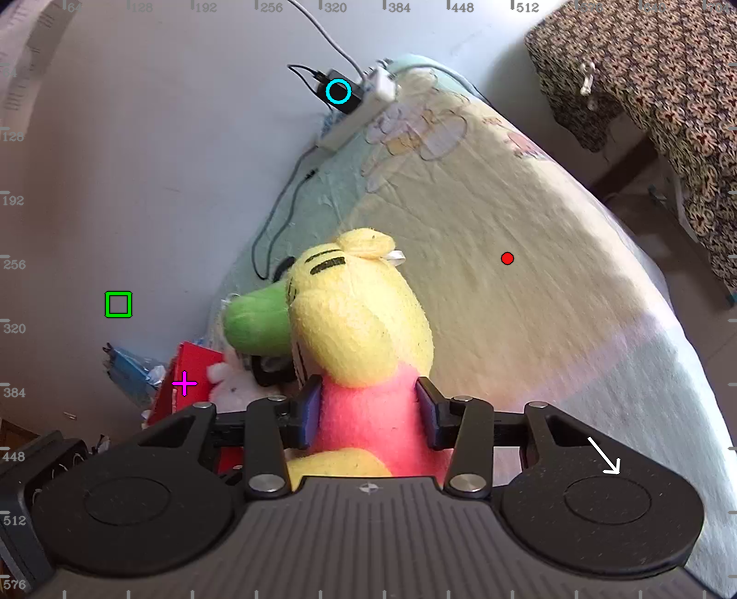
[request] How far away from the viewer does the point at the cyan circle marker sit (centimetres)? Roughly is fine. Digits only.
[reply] 44
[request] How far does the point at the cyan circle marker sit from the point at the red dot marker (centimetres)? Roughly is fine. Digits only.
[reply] 37
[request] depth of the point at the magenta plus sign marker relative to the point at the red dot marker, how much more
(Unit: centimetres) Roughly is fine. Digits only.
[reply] 12
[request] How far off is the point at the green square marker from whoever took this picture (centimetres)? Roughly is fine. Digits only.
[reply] 83
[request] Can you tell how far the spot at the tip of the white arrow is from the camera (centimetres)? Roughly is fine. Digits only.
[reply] 5
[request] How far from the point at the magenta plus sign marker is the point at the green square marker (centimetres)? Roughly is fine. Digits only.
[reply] 73
